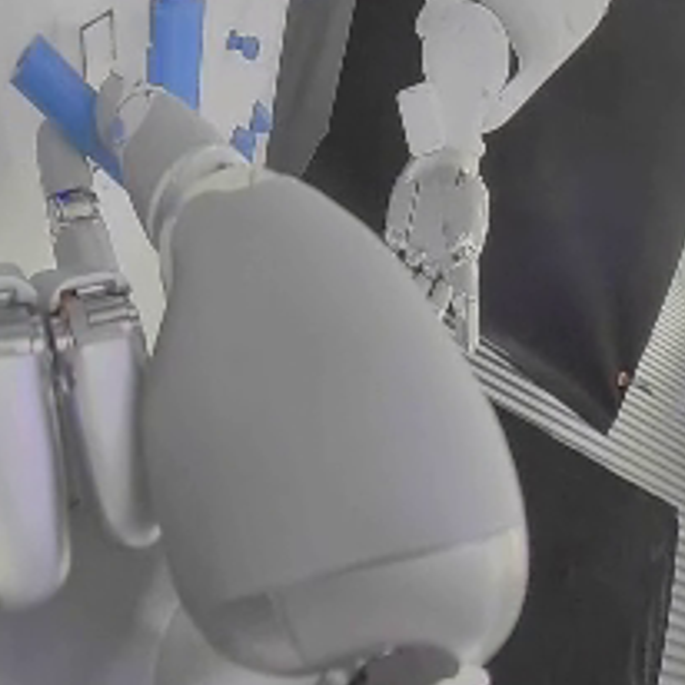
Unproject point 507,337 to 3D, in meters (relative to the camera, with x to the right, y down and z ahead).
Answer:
(0.471, 0.002, 1.290)

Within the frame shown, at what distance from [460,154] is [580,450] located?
109.7 centimetres

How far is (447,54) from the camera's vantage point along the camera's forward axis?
33.0 cm

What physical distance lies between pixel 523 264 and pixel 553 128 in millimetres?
299

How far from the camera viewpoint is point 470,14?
0.317 meters

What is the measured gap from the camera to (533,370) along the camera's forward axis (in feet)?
4.334

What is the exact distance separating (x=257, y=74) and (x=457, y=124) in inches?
6.59

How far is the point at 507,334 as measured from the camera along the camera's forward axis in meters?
1.282

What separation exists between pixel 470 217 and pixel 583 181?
795mm

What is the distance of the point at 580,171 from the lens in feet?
3.161

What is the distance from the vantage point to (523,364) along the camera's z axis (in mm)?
1321

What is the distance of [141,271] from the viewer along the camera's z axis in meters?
0.260

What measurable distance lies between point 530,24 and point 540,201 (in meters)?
0.764

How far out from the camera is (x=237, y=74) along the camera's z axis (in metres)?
0.288

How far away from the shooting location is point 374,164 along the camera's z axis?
101.0 cm

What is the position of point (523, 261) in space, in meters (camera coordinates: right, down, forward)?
(0.469, -0.146, 1.135)

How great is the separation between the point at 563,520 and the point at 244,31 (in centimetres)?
119.2

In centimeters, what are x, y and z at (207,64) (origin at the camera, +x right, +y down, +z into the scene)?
(-7.7, -13.3, 23.8)
